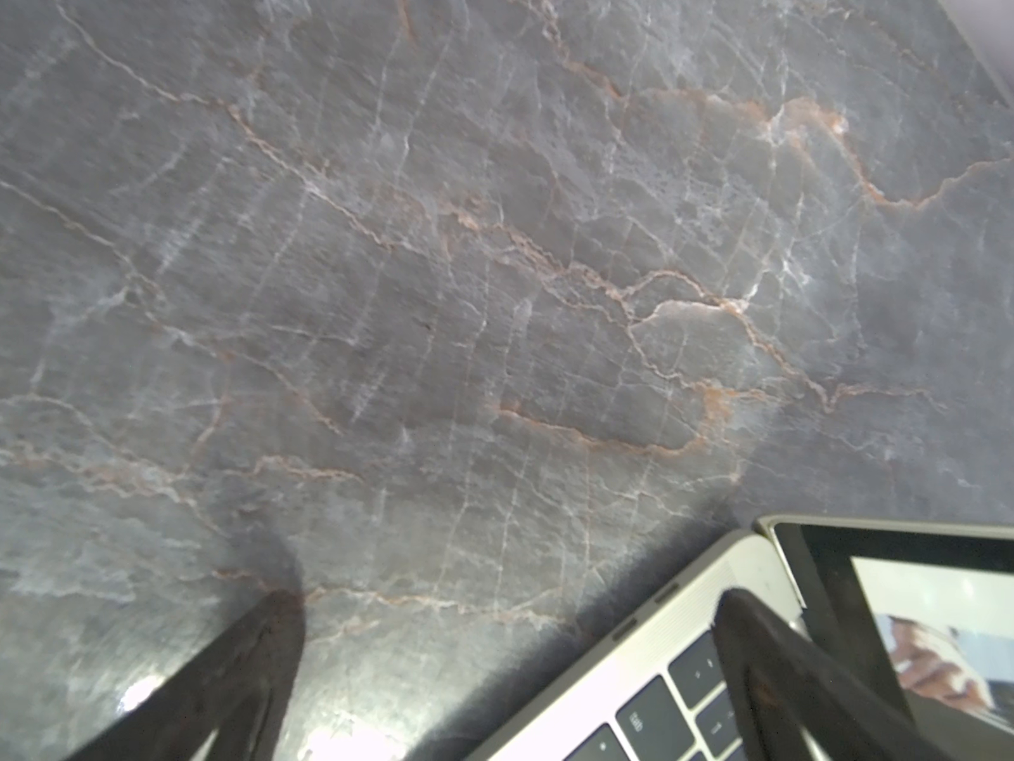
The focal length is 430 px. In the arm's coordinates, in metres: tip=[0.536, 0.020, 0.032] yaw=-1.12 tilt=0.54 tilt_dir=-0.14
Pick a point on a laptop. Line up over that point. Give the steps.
Laptop: pixel (957, 614)
Spot straight below the gripper: (480, 582)
Gap right in the image ~ 0.095 m
Gap up in the image ~ 0.001 m
Image right, in the arm's axes = (cos(yaw), sin(yaw)) = (cos(-1.12), sin(-1.12)) = (0.436, -0.900)
Image up, in the arm's axes = (-sin(yaw), cos(yaw)) = (0.900, 0.436)
Move = gap right * image right + gap up * image up = 0.095 * (0.436, -0.900) + 0.001 * (0.900, 0.436) = (0.042, -0.085) m
Target = tip + move = (0.536, 0.020) + (0.042, -0.085) = (0.578, -0.065) m
Distance to move = sqrt(0.042**2 + (-0.085)**2) = 0.095 m
Lined up to begin with (within 0.02 m)? 0.095 >= 0.02, so no
